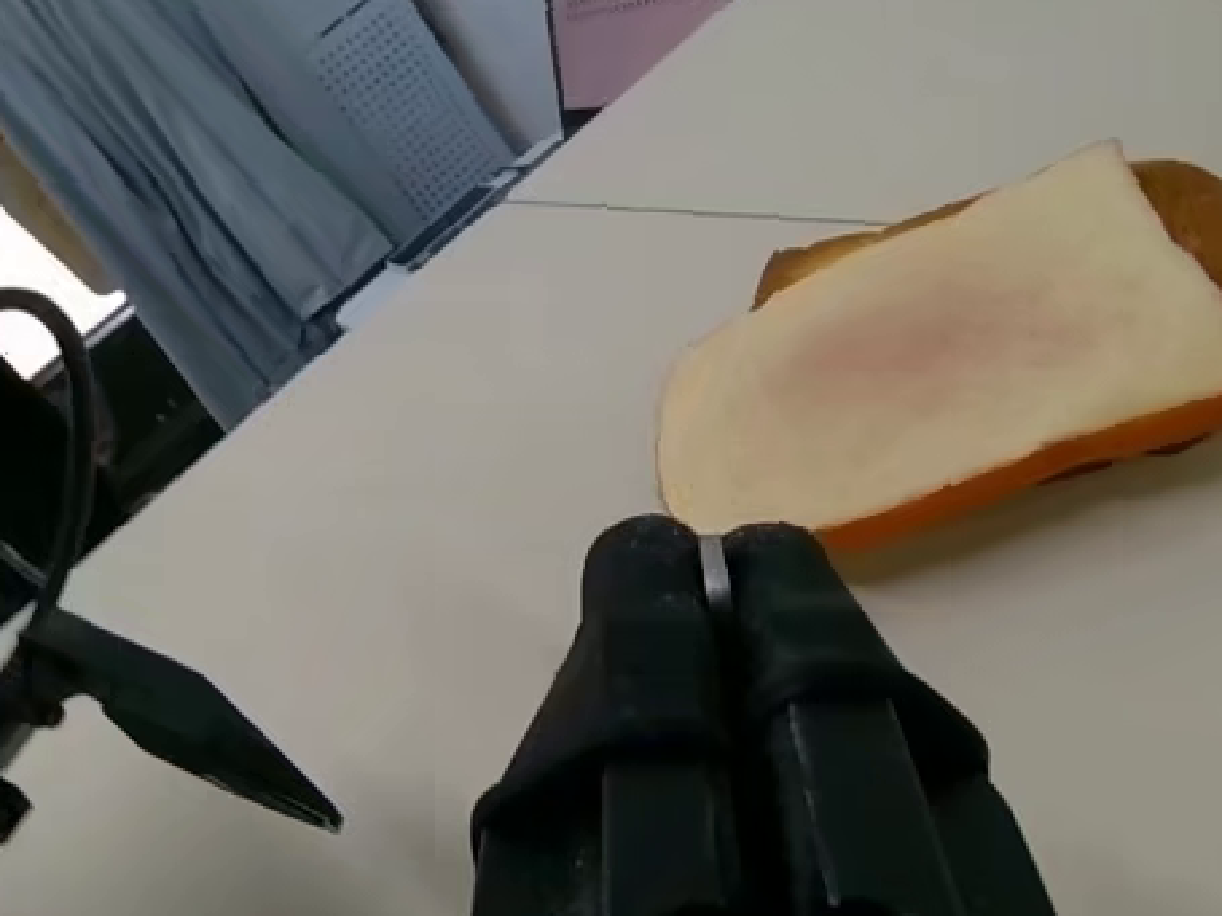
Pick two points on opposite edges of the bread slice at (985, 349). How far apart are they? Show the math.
Physical size: about 12.7 cm
Edge pixels: (659, 466), (1200, 272)
Size in pixels = sqrt((1200 - 659)^2 + (466 - 272)^2) = 575 px
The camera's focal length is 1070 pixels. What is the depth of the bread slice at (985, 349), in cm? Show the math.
Distance = focal length * physical size / size in pixels = 1070 * 12.7 / 575 = 23.6 cm
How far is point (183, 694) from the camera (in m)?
0.20
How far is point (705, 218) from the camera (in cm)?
45.1
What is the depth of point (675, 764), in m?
0.06
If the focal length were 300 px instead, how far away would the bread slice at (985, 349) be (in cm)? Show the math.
Distance = focal length * physical size / size in pixels = 300 * 12.7 / 575 = 6.6 cm
